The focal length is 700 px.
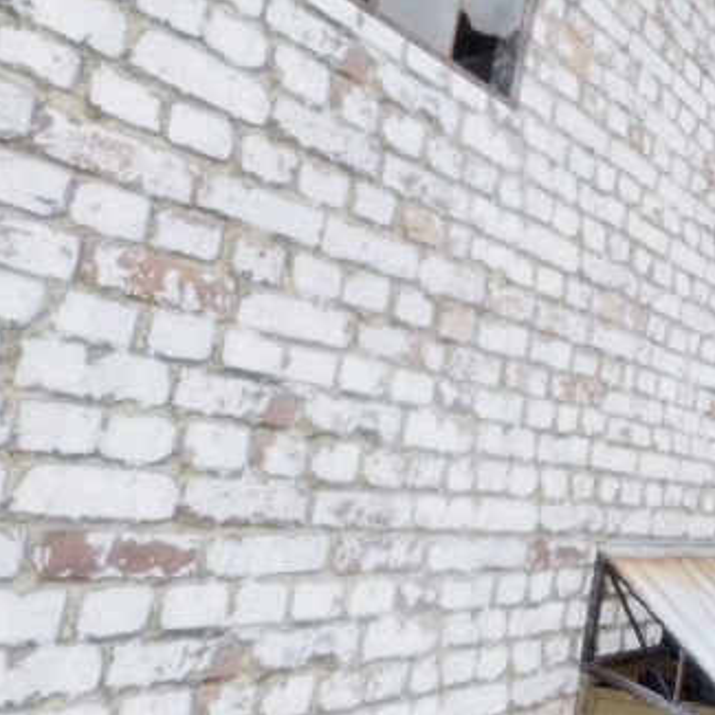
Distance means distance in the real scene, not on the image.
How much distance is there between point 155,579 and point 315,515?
3.23 feet

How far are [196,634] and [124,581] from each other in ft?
1.76

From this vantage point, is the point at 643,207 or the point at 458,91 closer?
the point at 458,91

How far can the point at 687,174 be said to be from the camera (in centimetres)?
685

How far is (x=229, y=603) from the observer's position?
12.4 ft

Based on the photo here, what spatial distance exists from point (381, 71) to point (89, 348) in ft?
7.65

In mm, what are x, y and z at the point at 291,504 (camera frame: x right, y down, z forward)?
(-372, 779, 3977)

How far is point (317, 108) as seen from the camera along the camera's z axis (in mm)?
3734

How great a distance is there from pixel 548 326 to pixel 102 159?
3666mm

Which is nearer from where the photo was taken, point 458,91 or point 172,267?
point 172,267

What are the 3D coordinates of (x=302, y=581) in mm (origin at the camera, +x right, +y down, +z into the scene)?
(-319, 1214, 4105)

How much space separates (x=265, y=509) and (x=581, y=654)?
12.2ft

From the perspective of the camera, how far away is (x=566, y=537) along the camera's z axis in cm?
597

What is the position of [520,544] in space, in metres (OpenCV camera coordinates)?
(1.18, 1.33, 5.53)

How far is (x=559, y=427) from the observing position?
5.74 m

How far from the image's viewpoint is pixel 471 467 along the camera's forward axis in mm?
5035

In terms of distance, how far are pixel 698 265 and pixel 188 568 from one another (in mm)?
5888

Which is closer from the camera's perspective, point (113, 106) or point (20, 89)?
point (20, 89)

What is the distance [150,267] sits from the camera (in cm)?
320

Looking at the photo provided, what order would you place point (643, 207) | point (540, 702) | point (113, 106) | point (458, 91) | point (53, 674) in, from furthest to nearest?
point (643, 207) → point (540, 702) → point (458, 91) → point (53, 674) → point (113, 106)

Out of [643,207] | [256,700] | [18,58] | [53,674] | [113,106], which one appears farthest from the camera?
[643,207]

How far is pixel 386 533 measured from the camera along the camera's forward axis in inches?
178

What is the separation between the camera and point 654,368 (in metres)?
6.74
